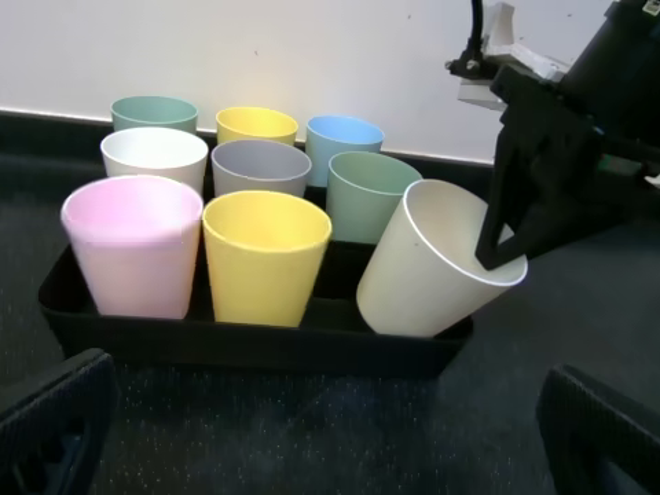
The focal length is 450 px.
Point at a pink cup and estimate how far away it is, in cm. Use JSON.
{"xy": [128, 215], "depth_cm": 27.9}
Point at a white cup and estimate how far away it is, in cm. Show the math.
Location: (428, 283)
Edges: (394, 212), (464, 316)
Span in pixels = sqrt((464 - 394)^2 + (316 - 212)^2) = 125 px
Physical span ≈ 6.9 cm
Depth = focal length * physical span / span in pixels = 450 * 6.9 / 125 = 24.8 cm
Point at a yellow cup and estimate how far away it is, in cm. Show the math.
Location: (266, 227)
Edges: (259, 324), (269, 191)
Span in pixels = sqrt((269 - 259)^2 + (324 - 191)^2) = 133 px
Physical span ≈ 8.4 cm
Depth = focal length * physical span / span in pixels = 450 * 8.4 / 133 = 28.4 cm
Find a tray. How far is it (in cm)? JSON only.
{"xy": [333, 345], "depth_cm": 26.9}
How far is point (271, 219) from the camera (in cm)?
29.1
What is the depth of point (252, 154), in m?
0.34
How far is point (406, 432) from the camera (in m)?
0.26
